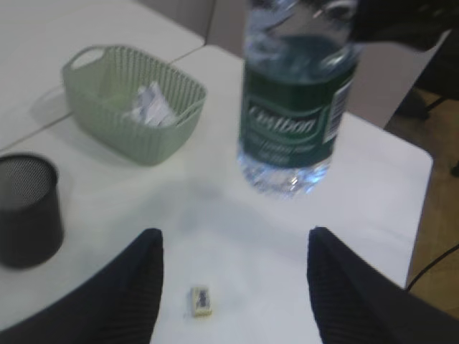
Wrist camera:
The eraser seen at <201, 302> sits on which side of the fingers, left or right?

The answer is left.

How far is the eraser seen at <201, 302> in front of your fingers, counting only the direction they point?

Something like 9.1 in.

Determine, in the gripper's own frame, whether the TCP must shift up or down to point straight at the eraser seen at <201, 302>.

Go down.

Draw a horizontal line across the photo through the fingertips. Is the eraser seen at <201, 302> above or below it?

In the photo, the eraser seen at <201, 302> is below the fingertips.

